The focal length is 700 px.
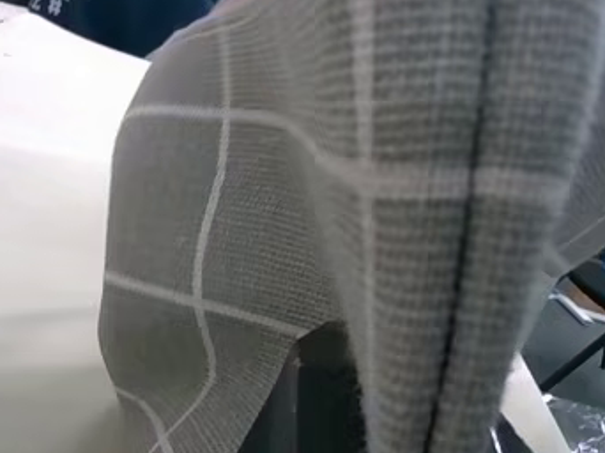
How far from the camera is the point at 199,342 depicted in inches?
4.77

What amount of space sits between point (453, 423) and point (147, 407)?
97mm

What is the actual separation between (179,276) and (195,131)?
26 mm

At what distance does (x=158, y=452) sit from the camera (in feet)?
0.418

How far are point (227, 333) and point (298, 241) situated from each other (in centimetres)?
2.2

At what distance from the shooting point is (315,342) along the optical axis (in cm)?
7.8

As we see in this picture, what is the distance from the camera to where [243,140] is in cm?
11.5

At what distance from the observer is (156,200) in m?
0.131

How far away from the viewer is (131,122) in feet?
0.448

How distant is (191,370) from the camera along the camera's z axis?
123 mm

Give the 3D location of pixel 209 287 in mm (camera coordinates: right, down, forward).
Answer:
(-16, 11, 119)

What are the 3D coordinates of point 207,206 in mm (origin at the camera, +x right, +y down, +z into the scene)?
(-16, -3, 120)

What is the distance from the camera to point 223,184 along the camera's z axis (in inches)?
4.63

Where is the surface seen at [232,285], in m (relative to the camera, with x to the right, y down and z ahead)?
(-0.012, 0.010, 0.115)

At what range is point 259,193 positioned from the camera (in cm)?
11.2
